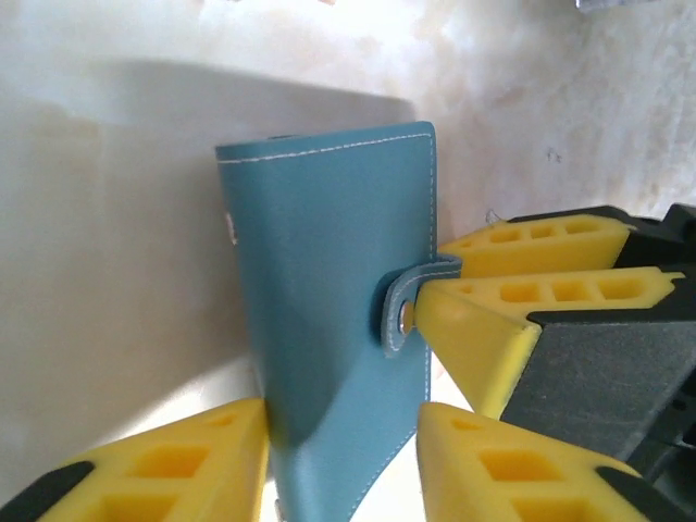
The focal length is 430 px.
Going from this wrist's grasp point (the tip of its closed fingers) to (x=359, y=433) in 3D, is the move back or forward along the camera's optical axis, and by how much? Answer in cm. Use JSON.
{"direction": "forward", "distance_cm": 2.4}

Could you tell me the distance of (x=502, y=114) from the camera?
164 mm

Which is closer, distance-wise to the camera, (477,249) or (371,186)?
(371,186)

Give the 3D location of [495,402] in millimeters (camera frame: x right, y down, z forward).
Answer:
(40, 36, 112)

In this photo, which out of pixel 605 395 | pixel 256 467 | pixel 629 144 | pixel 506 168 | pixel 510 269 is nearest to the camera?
pixel 256 467

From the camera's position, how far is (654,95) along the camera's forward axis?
265 mm

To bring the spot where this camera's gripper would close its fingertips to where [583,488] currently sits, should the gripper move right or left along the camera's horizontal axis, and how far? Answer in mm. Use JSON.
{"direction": "right", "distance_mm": 33}

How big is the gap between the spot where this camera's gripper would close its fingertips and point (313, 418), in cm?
1.0

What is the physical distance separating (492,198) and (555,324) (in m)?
0.086

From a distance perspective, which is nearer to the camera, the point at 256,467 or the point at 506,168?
the point at 256,467

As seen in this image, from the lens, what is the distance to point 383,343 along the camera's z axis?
0.390 feet

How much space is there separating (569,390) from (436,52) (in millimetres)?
105

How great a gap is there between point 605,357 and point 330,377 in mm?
64

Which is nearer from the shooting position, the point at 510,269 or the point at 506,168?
the point at 510,269

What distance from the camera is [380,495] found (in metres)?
0.167

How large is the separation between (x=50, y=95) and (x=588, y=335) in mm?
118

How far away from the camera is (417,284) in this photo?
126mm

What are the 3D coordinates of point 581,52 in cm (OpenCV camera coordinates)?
(10.9, -9.6, 19.2)

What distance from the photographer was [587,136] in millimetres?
216

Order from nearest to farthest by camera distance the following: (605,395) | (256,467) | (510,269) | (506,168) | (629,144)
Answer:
(256,467), (605,395), (510,269), (506,168), (629,144)

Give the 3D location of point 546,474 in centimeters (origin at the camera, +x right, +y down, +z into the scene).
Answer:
(3.2, 3.3, 6.7)

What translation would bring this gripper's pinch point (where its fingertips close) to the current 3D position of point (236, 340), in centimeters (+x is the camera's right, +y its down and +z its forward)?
(-2.7, -1.5, 1.6)

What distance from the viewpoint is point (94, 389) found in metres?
0.090

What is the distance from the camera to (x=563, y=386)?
10.4cm

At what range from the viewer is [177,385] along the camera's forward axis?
102 millimetres

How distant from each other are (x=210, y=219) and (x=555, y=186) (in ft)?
0.568

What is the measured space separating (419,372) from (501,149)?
0.306ft
